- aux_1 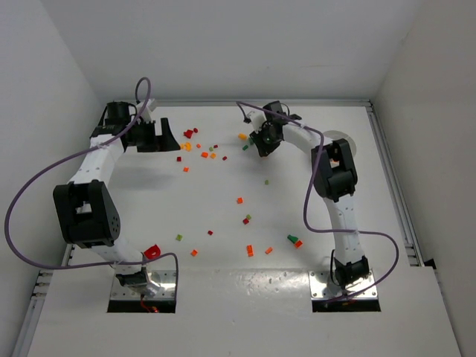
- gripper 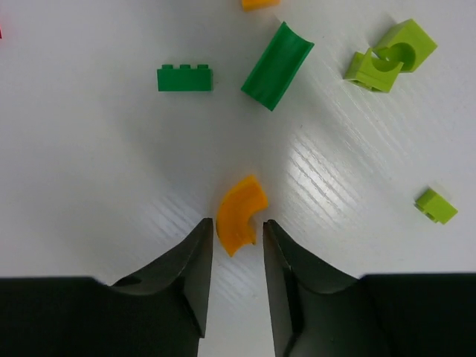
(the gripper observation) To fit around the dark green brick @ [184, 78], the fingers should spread 1.2 centimetres.
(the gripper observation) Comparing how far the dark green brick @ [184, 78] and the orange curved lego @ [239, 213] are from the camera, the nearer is the dark green brick.
